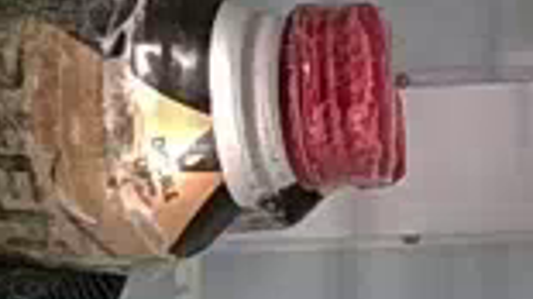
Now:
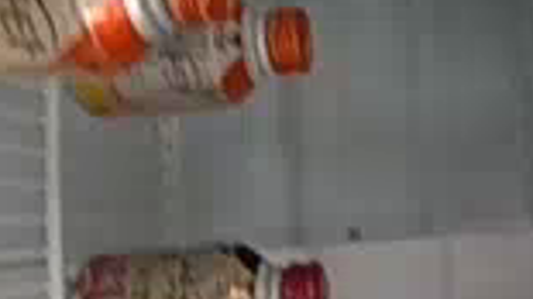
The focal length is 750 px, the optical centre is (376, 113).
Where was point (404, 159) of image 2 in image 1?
out of view
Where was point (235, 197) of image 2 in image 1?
hidden
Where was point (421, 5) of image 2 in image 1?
out of view
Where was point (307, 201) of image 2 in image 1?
hidden
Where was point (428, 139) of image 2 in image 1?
out of view
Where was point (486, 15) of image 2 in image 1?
out of view
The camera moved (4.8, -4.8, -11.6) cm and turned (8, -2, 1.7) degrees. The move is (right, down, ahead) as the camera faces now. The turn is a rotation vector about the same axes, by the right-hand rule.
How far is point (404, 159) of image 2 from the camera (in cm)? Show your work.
Same point in image 1: out of view, so can't triangulate
Estimated depth ≈ 54.8 cm
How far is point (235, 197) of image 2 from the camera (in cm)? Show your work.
Same point in image 1: hidden, so can't triangulate
Estimated depth ≈ 56.3 cm
